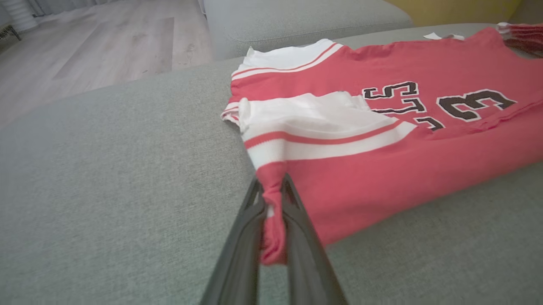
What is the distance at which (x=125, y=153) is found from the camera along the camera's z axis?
19.5 centimetres

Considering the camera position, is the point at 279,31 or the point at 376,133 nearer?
the point at 376,133

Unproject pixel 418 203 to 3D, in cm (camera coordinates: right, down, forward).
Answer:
(9.6, 2.8, 13.4)

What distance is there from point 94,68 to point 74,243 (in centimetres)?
152.7

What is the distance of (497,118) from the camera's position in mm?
182

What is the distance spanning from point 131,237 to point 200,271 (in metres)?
0.06

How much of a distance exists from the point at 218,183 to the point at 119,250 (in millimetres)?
80

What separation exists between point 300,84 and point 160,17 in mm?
2242

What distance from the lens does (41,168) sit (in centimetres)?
19.5

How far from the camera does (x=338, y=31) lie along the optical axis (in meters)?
0.52

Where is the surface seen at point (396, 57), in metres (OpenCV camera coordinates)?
(0.169, -0.141, 0.274)

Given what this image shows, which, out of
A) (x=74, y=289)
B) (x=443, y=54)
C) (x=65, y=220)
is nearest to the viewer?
(x=74, y=289)

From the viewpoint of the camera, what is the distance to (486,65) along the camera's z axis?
0.25m

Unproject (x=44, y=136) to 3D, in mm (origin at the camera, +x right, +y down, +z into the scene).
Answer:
(-270, -30, 234)

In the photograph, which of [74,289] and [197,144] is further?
[197,144]

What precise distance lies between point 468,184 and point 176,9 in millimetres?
2545

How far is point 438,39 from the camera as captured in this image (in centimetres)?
32.7

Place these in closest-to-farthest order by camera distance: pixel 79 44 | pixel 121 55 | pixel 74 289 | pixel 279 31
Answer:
1. pixel 74 289
2. pixel 279 31
3. pixel 121 55
4. pixel 79 44

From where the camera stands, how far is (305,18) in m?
0.52

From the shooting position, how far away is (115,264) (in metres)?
0.13

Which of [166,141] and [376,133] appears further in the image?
[166,141]

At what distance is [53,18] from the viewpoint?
216.6cm
